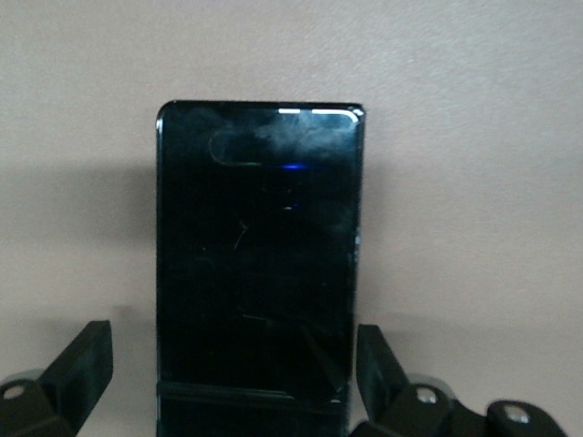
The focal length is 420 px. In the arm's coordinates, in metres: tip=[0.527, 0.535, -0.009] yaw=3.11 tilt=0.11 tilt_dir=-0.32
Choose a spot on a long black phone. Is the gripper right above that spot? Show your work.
Long black phone: pixel (257, 256)
Going straight down, the gripper lands at: (237, 332)
Offset right in the picture ~ 0.011 m
Offset up in the picture ~ 0.037 m
Picture right, in the arm's axes = (cos(yaw), sin(yaw)) = (cos(3.11), sin(3.11)) = (-1.000, 0.032)
Picture up, in the arm's axes = (-sin(yaw), cos(yaw)) = (-0.032, -1.000)
Move = offset right * picture right + offset up * picture up = 0.011 * (-1.000, 0.032) + 0.037 * (-0.032, -1.000) = (-0.012, -0.037) m
New position = tip + move = (0.527, 0.535) + (-0.012, -0.037) = (0.515, 0.498) m
Distance to move = sqrt((-0.012)**2 + (-0.037)**2) = 0.039 m
Lined up (within 0.02 m)? 0.039 >= 0.02, so no
